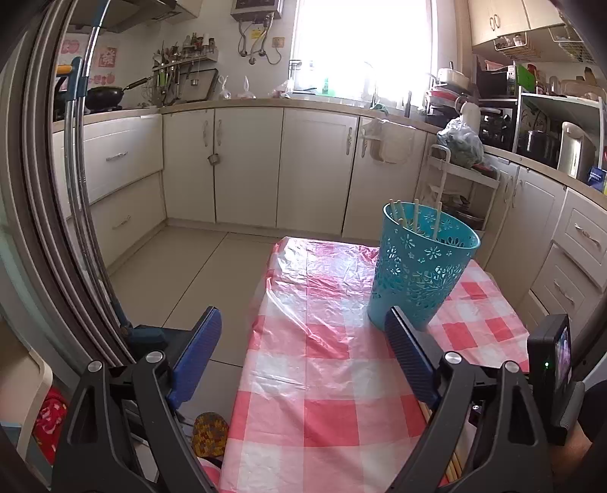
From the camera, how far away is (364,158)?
108.3 cm

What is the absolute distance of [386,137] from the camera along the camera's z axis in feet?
2.952

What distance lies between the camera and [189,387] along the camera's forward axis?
70 millimetres

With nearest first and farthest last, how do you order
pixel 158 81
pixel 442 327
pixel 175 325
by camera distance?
pixel 442 327 < pixel 175 325 < pixel 158 81

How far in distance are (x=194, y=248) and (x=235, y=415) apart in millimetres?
1172

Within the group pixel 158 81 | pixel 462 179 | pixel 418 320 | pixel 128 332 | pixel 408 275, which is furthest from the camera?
pixel 158 81

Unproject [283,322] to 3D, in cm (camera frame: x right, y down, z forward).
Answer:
(-2.4, 10.2, 30.0)

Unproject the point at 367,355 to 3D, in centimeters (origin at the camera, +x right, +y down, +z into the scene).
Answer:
(8.4, 13.8, 26.5)

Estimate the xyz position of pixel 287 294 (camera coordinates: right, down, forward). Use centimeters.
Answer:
(-2.1, 7.4, 34.9)

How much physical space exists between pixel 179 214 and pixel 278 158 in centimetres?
72.8

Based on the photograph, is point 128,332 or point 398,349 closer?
point 398,349

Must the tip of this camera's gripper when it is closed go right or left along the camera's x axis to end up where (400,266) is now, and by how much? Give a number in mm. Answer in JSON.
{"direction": "right", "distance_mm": 112}

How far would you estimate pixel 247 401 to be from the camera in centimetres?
19.5

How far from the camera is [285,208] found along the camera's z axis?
1.265 meters

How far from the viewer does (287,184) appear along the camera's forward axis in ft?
3.921

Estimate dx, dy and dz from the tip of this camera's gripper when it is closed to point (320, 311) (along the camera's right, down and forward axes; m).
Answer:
(0.027, 0.059, 0.199)

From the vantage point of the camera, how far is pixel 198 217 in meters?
1.333

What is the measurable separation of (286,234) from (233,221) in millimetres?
323

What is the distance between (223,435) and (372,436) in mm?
441

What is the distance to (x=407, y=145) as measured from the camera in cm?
91.4

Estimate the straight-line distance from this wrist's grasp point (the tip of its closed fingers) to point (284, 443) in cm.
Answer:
15.2

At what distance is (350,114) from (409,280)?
101.4 cm

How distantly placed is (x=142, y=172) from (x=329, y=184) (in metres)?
1.006

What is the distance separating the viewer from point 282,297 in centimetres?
34.2

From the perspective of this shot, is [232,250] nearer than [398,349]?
No

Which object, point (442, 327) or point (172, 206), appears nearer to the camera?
point (442, 327)

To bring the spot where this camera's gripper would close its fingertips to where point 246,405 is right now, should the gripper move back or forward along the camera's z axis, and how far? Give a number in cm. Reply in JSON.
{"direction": "forward", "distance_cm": 5.9}
